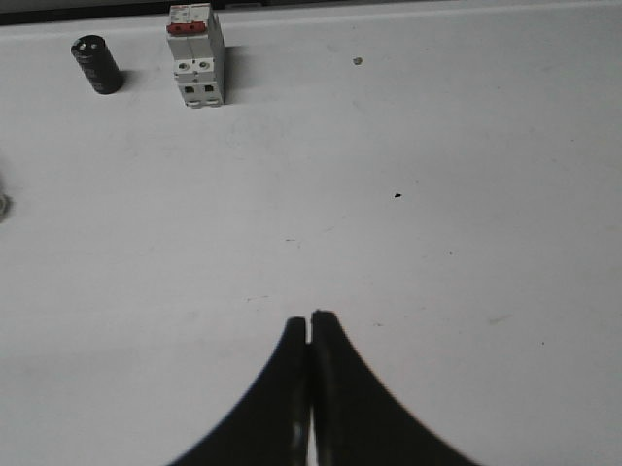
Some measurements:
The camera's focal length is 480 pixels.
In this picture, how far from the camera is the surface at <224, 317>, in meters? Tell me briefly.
Roughly 0.35 m.
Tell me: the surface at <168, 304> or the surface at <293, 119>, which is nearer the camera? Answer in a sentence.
That would be the surface at <168, 304>.
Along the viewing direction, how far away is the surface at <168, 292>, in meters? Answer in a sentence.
Its depth is about 0.36 m.
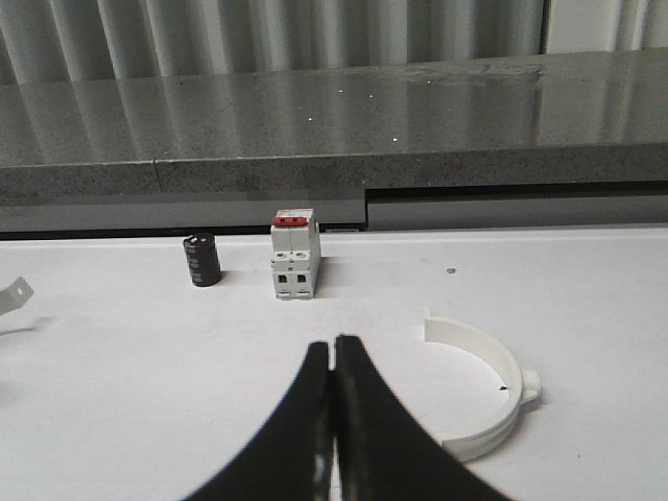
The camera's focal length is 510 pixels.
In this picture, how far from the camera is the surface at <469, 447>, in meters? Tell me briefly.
Roughly 0.31 m.
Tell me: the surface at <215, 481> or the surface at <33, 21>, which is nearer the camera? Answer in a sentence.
That would be the surface at <215, 481>.
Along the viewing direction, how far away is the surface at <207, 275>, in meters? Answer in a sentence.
Its depth is about 0.50 m.
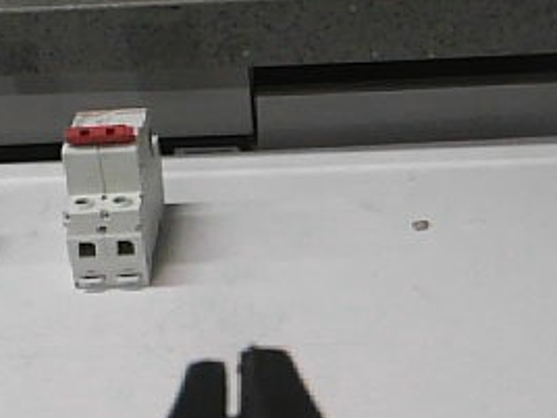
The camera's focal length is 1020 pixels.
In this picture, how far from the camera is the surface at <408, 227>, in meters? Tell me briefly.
Roughly 0.51 m.
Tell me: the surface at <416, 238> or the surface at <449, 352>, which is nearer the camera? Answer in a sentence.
That would be the surface at <449, 352>.
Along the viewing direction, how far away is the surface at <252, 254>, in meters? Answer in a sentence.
Its depth is about 0.50 m.
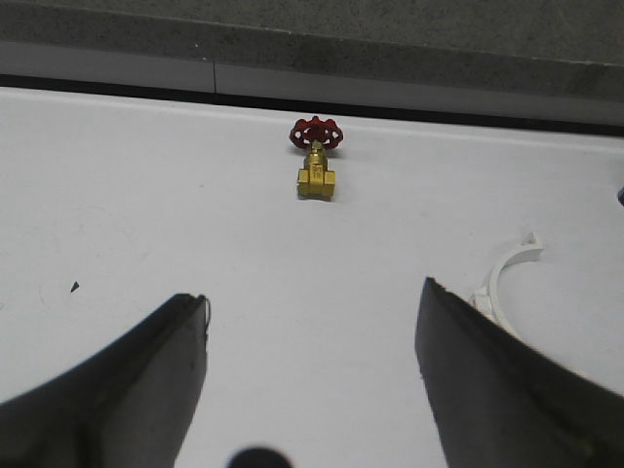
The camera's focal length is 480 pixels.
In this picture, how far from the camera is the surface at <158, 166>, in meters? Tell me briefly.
Roughly 0.46 m.
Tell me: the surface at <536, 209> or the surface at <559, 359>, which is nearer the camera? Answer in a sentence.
That would be the surface at <559, 359>.
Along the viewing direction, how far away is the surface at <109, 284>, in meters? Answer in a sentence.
Its depth is about 0.38 m.
